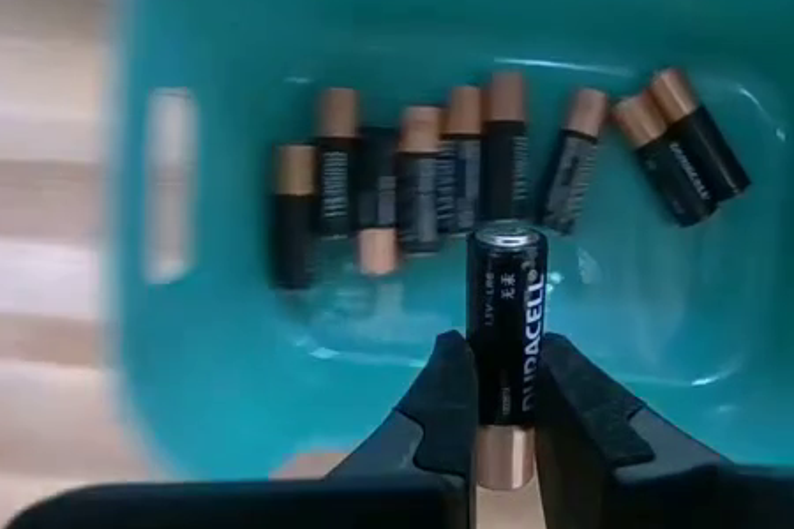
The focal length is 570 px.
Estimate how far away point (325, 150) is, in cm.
19.2
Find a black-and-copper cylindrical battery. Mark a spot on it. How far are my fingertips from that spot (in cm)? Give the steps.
Where the fingertips would meet: pixel (503, 363), depth ≈ 10.9 cm
Black-and-copper cylindrical battery: pixel (505, 279), depth ≈ 8.8 cm
Forward = object depth - fingertip depth = 8.8 - 10.9 = -2.1 cm
Right of the fingertips ≈ -0.2 cm
Down from the fingertips ≈ -1.6 cm
Straight-line distance = √(forward² + right² + down²) = √((-2.1)² + (-0.2)² + (-1.6)²) = 2.6 cm
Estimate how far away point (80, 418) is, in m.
0.21
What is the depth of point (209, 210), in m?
0.16
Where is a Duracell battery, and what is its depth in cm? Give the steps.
Pixel: (694, 129)
Opposite edges: (656, 74), (736, 195)
Size in pixels = √((736 - 656)² + (195 - 74)²) = 145 px
Actual size ≈ 4.8 cm
Distance from the camera = focal length · actual size / size in pixels = 570 · 4.8 / 145 = 18.9 cm
